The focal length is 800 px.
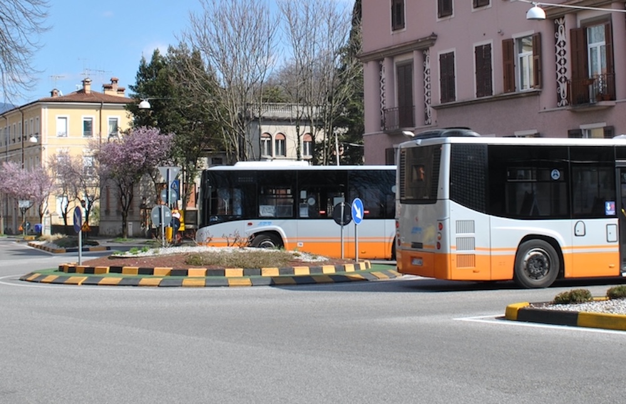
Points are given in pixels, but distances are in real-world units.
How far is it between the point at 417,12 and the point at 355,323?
80.3ft

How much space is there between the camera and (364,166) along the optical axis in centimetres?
2505

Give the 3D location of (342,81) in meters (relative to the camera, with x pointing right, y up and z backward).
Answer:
(1.51, 6.23, -41.38)

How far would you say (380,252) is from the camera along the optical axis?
24.8 meters

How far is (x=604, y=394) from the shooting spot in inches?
266

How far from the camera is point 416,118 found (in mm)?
33812

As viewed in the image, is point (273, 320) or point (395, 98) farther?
point (395, 98)

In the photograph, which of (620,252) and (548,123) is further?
(548,123)

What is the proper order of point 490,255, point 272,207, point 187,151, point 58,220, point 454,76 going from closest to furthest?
1. point 490,255
2. point 272,207
3. point 454,76
4. point 187,151
5. point 58,220

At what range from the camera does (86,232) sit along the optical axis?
57.5m

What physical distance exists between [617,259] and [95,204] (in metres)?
55.4

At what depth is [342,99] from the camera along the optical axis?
4197 cm

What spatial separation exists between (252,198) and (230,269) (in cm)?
534

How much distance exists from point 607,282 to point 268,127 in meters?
42.3

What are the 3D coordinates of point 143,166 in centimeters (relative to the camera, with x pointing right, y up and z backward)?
(-1145, 240, -5375)

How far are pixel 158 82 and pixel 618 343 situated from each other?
156 feet

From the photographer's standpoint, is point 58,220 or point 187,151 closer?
point 187,151

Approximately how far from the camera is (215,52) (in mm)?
39250

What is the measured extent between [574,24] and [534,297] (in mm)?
15277

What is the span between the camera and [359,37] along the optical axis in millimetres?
42750

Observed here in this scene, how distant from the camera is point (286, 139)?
59719 mm

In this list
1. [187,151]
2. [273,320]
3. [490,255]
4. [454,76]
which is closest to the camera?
[273,320]

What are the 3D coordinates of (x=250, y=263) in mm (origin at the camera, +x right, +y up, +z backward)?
(-1546, -1508, -19609)
